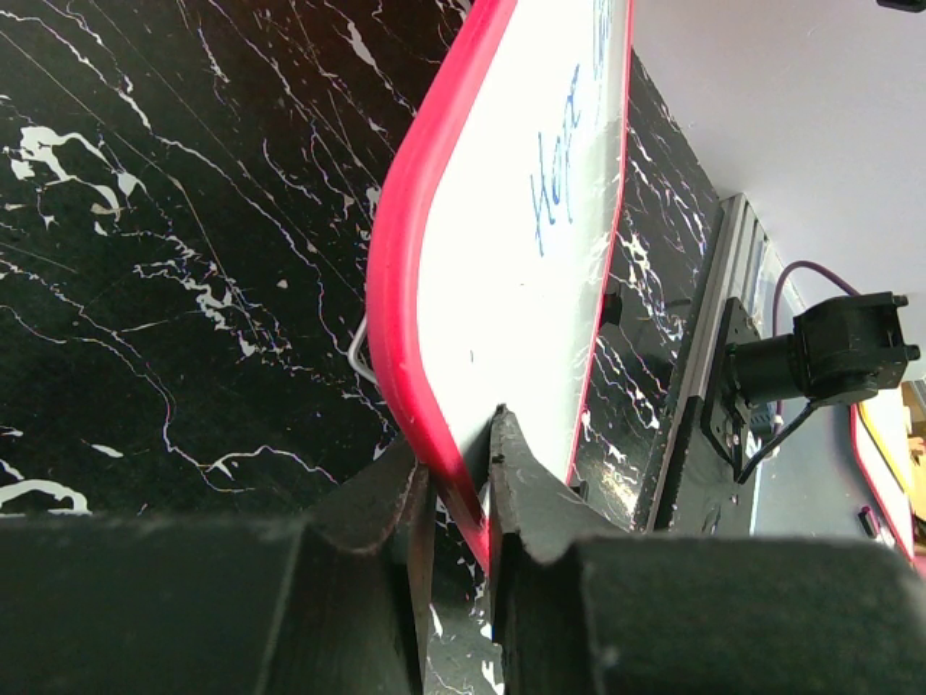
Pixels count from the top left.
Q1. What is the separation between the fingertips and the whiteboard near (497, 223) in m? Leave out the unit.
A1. 0.054

